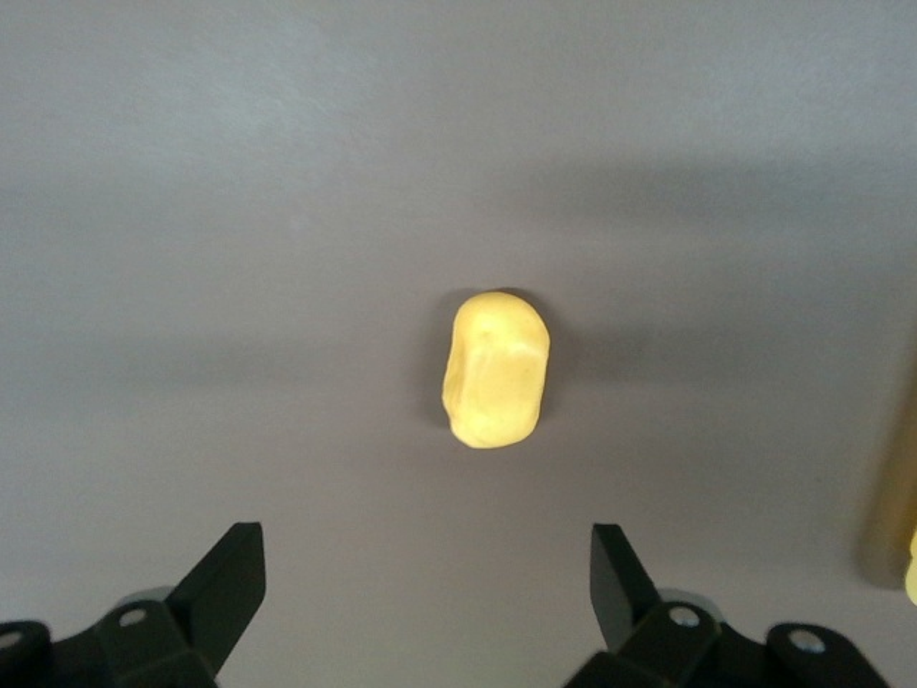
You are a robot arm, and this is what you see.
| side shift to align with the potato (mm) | right: 29 |
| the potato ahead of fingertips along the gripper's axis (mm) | 135 |
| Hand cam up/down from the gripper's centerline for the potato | up |
